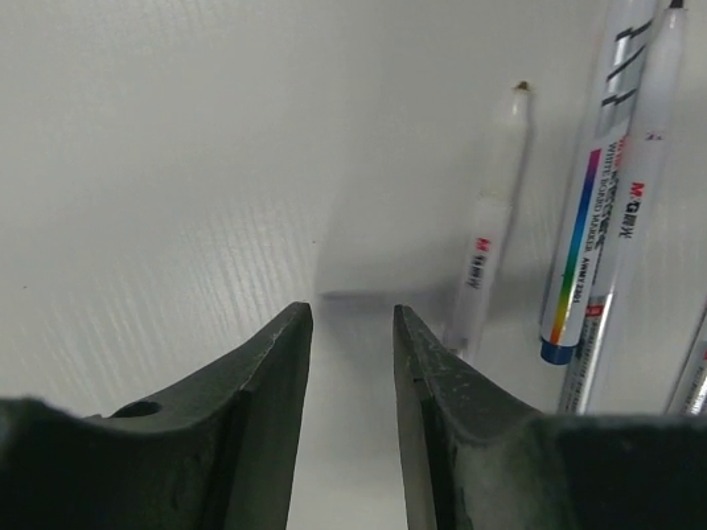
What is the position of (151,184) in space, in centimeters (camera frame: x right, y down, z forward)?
(-5.8, -2.3, 15.0)

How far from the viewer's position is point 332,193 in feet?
0.475

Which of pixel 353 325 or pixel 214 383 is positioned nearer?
pixel 214 383

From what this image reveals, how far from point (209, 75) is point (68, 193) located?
58 millimetres

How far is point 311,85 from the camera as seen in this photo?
5.25 inches

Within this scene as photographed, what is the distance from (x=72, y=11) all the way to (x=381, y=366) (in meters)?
0.132

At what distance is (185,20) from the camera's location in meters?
0.130

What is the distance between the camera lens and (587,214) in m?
0.135

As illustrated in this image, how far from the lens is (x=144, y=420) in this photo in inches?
2.65

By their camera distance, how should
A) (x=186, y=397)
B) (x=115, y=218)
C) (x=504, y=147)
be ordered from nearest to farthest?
(x=186, y=397) → (x=504, y=147) → (x=115, y=218)

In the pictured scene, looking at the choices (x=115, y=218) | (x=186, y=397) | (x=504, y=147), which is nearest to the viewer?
(x=186, y=397)

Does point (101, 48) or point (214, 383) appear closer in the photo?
point (214, 383)

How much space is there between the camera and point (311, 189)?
0.145 meters

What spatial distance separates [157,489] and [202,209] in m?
0.110

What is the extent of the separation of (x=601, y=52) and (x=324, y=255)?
90 millimetres

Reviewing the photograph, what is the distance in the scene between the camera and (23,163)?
0.499ft

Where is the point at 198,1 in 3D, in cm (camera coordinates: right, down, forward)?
(-3.9, -6.6, 12.8)

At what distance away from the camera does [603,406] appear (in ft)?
0.537

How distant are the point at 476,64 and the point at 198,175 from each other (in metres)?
0.081

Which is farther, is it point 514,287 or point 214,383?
point 514,287

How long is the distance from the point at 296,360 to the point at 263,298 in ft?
0.152

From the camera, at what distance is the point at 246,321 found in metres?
0.166

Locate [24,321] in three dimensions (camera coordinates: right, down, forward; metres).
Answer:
(-0.110, 0.019, 0.176)
